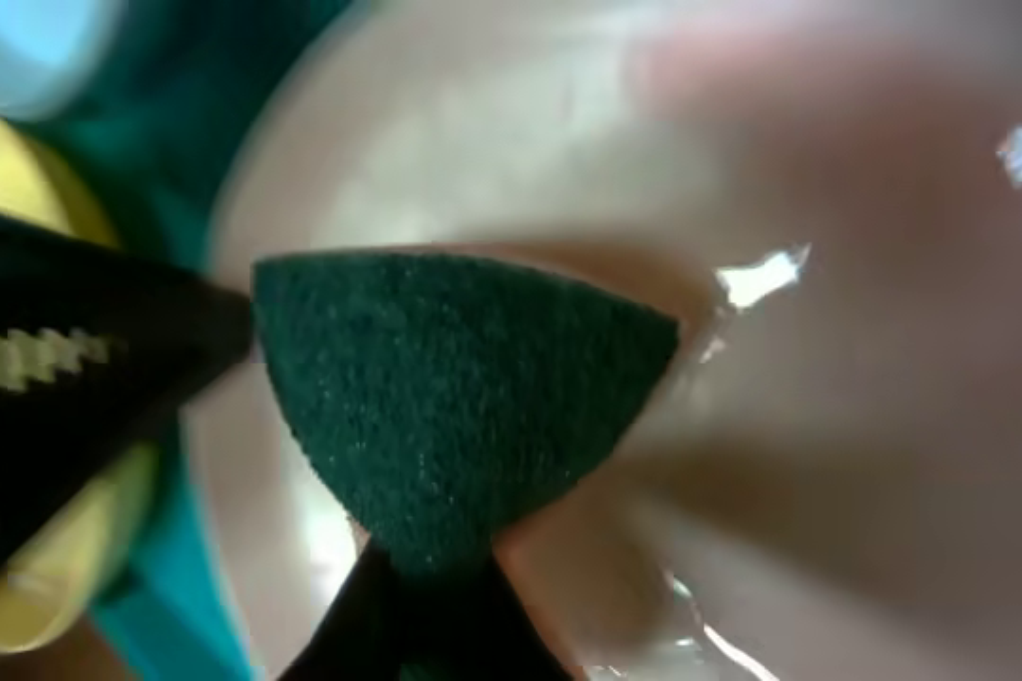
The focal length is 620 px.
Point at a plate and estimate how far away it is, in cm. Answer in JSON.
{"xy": [792, 541], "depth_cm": 9.6}
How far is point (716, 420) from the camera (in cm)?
9.9
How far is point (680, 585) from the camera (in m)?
0.107
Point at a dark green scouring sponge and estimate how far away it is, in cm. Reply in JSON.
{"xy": [466, 369], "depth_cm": 7.3}
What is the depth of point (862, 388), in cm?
8.8
